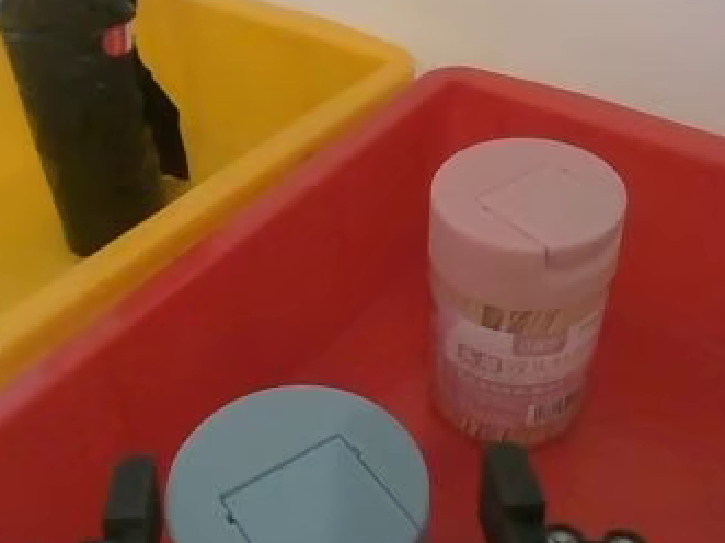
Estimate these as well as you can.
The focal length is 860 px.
How far does point (417, 143) sit from the grey-blue lidded jar located at (303, 533)? In inches, please. Return JSON. -> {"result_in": 6.7}
How far does the pink-lidded jar located at (524, 294) sit from point (524, 88)? In inches, please. Return JSON. -> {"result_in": 4.0}
How far does point (360, 182) sit from point (202, 139)? In inches, please. Return JSON. -> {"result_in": 5.5}
How far does point (139, 200) sit from the red bin located at (721, 425)? In inches, please. Return JSON. -> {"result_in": 8.5}
